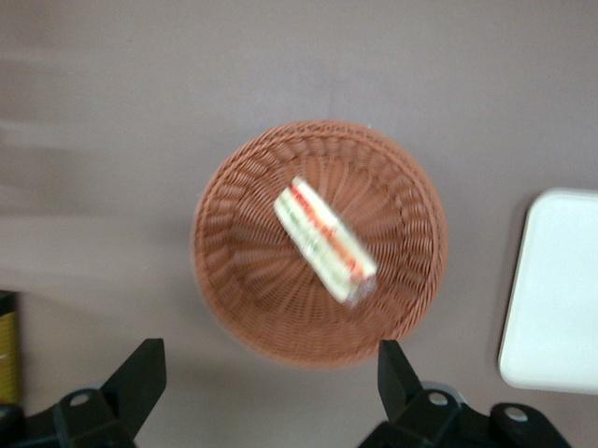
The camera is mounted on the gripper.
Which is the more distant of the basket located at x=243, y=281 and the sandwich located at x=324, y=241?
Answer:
The basket is farther.
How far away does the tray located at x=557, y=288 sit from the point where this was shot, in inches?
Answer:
The camera is 18.8 in from the tray located at x=557, y=288.
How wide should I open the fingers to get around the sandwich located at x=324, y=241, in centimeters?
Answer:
I'd estimate 5.3 cm.
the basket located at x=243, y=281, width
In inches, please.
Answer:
That'd be about 11.4 in.
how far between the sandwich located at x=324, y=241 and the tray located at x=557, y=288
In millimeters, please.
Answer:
About 340 mm apart.
